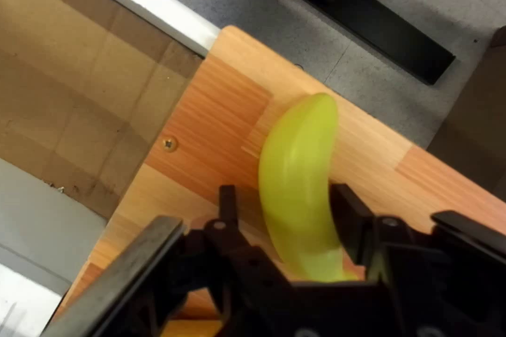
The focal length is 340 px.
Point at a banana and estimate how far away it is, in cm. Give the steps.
Position in the image: (297, 182)
Opposite edges: (259, 193), (328, 187)
Apparent span = √((328 − 259)² + (193 − 187)²) = 69 px
Real span ≈ 3.3 cm
Distance from the camera = focal length × real span ÷ apparent span = 340 × 3.3 ÷ 69 = 16.3 cm
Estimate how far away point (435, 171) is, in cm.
19.2
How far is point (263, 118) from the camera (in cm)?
18.4
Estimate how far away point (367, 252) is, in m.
0.133
